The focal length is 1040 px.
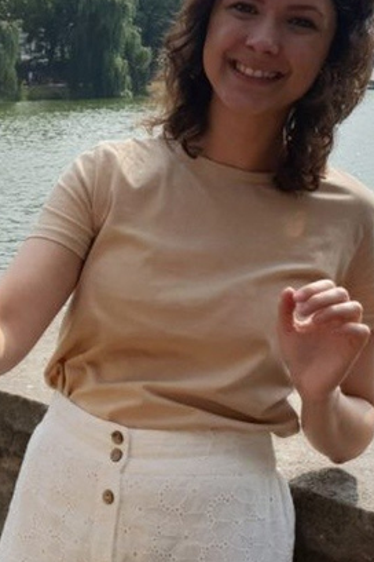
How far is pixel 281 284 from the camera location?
4.96 ft

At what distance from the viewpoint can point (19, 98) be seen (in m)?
51.2

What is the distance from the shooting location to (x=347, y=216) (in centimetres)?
162

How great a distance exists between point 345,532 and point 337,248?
43 centimetres

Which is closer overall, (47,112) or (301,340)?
(301,340)

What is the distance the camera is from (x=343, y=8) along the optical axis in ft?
5.61

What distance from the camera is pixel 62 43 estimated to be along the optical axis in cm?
5433

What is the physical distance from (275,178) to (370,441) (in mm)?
426

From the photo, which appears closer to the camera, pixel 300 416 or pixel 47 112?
pixel 300 416

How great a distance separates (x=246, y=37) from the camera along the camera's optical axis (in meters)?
1.64

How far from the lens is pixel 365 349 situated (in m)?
1.59

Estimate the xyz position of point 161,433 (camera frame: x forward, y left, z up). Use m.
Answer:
(1.42, 0.03, -0.21)

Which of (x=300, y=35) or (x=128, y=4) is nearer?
(x=300, y=35)

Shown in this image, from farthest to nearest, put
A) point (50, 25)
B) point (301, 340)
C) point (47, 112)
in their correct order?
1. point (50, 25)
2. point (47, 112)
3. point (301, 340)

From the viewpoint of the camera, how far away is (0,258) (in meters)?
14.6

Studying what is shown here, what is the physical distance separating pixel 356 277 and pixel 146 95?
23.1 inches

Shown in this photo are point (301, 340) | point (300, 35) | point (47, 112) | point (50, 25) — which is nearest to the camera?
point (301, 340)

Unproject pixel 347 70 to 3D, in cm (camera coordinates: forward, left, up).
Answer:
(177, -27, 36)

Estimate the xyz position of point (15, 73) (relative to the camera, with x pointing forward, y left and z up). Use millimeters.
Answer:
(50246, 8253, 9980)

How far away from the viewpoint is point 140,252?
5.02 feet

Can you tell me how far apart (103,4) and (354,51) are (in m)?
48.5

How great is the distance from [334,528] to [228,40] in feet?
2.50
